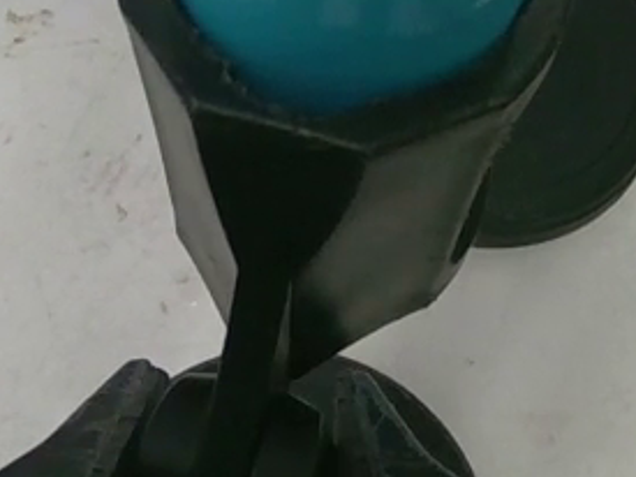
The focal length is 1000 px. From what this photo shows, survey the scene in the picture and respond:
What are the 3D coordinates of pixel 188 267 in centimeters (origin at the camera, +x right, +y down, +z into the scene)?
(-4.0, 0.9, 30.4)

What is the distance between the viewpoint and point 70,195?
311 millimetres

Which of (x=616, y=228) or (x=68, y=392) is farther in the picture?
(x=616, y=228)

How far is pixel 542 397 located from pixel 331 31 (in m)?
0.232

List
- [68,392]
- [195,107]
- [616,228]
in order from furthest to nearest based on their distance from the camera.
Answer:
[616,228] > [68,392] > [195,107]

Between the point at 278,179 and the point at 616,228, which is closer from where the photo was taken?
the point at 278,179

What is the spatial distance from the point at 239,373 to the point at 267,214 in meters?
0.021

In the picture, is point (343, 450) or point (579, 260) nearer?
point (343, 450)

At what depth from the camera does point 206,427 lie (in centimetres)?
11.2

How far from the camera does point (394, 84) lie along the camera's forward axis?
3.48 inches

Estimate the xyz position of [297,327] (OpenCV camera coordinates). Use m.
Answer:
(-0.002, 0.010, 0.108)

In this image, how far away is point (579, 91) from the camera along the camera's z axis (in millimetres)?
316

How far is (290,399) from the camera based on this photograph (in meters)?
0.116

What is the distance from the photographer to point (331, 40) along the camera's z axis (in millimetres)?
83

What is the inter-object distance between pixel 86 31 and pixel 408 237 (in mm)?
252

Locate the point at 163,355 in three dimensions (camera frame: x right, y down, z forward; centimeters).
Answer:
(-4.6, 3.5, 29.5)

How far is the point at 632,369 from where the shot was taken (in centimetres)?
29.9

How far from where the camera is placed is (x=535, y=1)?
0.094 m

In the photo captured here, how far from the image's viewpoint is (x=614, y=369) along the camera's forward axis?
299 millimetres

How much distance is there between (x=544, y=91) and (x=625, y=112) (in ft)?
0.087

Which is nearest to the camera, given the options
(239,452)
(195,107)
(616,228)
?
(195,107)

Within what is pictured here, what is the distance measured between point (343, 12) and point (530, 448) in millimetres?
231
